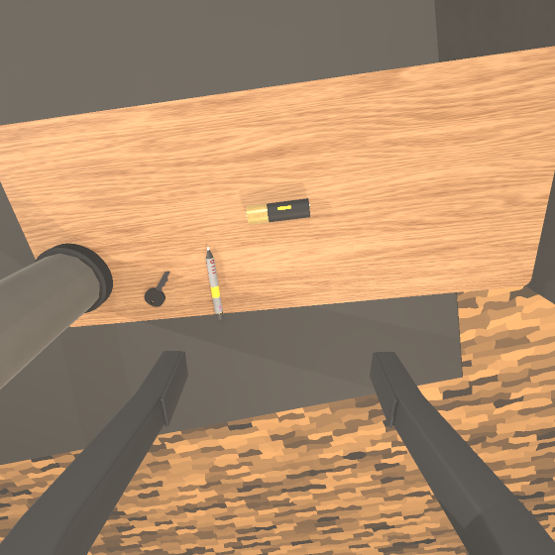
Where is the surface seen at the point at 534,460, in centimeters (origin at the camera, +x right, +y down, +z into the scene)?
(141.8, 100.8, 177.0)

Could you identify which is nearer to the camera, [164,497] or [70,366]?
[70,366]

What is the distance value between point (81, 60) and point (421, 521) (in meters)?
2.68

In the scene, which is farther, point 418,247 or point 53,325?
point 418,247

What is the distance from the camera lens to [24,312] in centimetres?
28.6

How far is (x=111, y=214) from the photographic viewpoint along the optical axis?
0.38 meters

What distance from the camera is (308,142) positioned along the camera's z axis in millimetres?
341

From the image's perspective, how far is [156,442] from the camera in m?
1.80

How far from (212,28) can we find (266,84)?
0.07 metres

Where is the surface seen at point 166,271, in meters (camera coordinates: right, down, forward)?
(-0.140, -0.008, 0.407)

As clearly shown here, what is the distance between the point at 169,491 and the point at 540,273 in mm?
2232

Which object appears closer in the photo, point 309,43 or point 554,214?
point 309,43

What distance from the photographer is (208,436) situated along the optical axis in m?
1.77

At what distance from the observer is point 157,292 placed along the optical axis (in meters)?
0.42

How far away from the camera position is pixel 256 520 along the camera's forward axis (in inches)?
81.47

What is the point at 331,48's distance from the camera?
0.31 meters

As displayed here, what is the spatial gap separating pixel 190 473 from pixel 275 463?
1.675ft

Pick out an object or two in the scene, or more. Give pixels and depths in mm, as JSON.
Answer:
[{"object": "battery", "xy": [277, 211], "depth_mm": 351}, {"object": "key", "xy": [157, 292], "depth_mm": 416}, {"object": "pen", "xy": [214, 284], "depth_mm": 402}]
